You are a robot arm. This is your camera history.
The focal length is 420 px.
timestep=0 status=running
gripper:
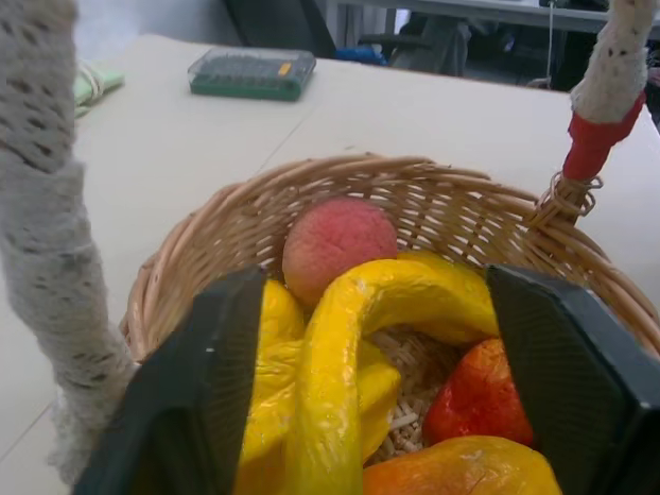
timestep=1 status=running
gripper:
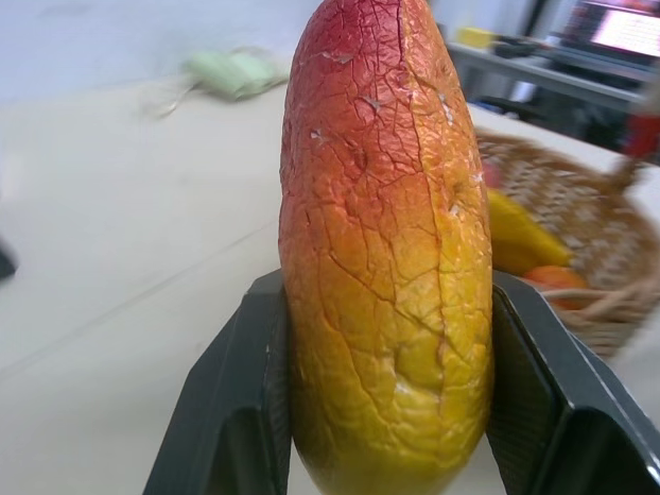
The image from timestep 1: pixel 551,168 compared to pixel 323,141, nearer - pixel 323,141
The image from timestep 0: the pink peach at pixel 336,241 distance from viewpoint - 211 mm
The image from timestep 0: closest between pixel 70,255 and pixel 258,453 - pixel 70,255
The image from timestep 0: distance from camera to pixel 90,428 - 108 mm
